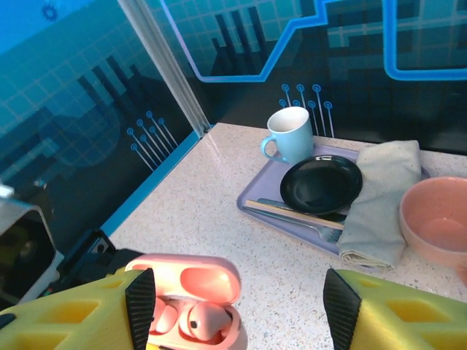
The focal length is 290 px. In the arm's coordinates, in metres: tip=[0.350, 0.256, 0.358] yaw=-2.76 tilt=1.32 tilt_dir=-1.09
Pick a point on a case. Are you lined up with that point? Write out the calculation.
Case: at (193, 292)
Going straight down, the gripper lands: below the picture
Gap right in the picture ≈ -0.034 m
Gap up in the picture ≈ 0.017 m
Picture right, in the arm's axes = (cos(yaw), sin(yaw)) = (cos(-2.76), sin(-2.76)) = (-0.928, -0.372)
Picture up, in the arm's axes = (-sin(yaw), cos(yaw)) = (0.372, -0.928)
Move = gap right × picture right + gap up × picture up = -0.034 × (-0.928, -0.372) + 0.017 × (0.372, -0.928) = (0.038, -0.003) m
New position = tip + move = (0.350, 0.256) + (0.038, -0.003) = (0.388, 0.253) m
Length of the move = √(0.038² + (-0.003)²) = 0.038 m
Lined up (within 0.02 m)? 0.038 ≥ 0.02, so no
